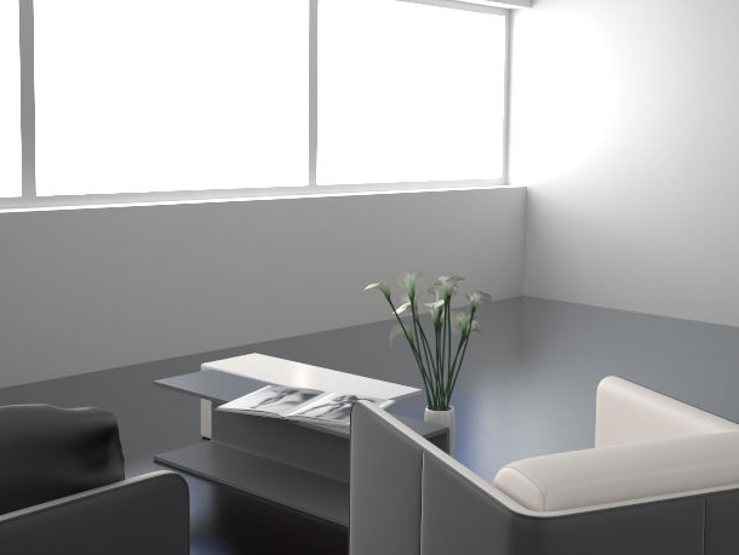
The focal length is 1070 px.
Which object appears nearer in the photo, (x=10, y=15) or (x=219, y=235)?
(x=10, y=15)

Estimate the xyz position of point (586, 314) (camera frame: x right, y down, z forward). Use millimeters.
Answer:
(1566, 266, 7613)

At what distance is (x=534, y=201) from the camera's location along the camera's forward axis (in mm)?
8284

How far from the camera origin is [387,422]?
2.44 meters

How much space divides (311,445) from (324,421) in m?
0.46

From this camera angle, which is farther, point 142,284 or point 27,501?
point 142,284

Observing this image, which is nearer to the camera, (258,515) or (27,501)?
(27,501)

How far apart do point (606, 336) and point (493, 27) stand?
291 cm

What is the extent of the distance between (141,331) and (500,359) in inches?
79.5

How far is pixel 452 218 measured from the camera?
773 centimetres

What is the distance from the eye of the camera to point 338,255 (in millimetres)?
6980

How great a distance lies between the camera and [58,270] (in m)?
5.62

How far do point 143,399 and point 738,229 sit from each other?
4.12m

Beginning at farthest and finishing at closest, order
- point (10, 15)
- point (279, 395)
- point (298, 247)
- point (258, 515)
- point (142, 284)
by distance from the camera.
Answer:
1. point (298, 247)
2. point (142, 284)
3. point (10, 15)
4. point (279, 395)
5. point (258, 515)

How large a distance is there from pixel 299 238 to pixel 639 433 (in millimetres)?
4227

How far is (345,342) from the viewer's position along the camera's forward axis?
21.7 ft

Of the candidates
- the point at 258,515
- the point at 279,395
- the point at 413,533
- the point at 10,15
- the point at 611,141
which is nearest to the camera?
the point at 413,533

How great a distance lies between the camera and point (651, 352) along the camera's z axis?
6.34 metres

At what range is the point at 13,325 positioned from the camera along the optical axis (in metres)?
5.48

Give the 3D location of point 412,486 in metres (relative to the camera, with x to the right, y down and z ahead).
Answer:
(0.09, 0.44, 2.29)

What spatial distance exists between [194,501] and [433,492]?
1863 millimetres

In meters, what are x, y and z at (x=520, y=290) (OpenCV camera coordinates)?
(1.20, 0.10, 8.40)

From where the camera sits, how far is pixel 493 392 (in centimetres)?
539
